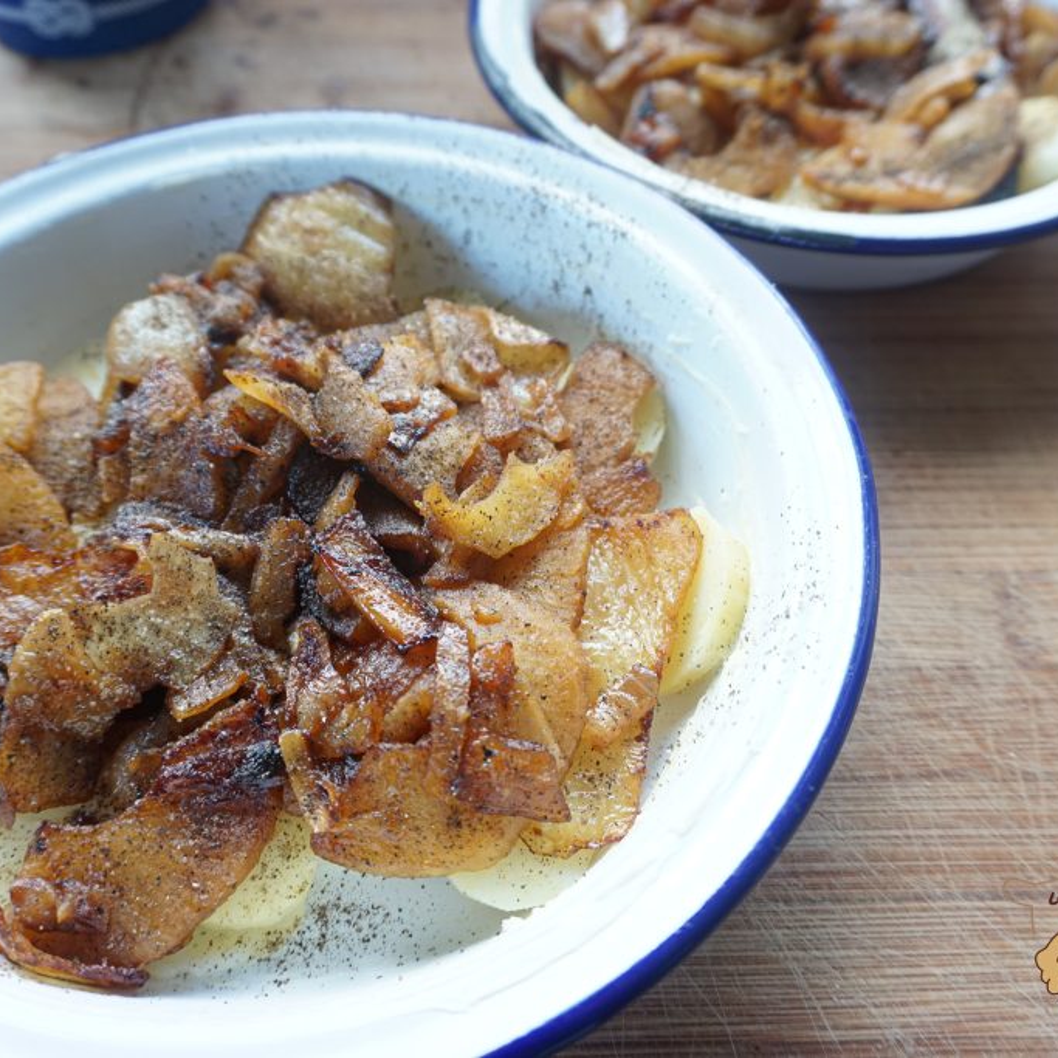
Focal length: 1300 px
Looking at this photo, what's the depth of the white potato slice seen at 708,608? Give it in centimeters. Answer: about 18.3 cm
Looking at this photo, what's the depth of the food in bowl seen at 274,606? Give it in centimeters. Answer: about 18.4 cm
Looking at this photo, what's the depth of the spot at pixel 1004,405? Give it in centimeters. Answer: about 24.2 cm
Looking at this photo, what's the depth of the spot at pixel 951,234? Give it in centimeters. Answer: about 22.6 cm
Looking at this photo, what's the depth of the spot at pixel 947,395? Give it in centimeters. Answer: about 24.3 cm
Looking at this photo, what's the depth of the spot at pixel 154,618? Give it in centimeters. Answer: about 17.6 cm
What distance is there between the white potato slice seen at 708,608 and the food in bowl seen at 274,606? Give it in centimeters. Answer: about 6.1 cm
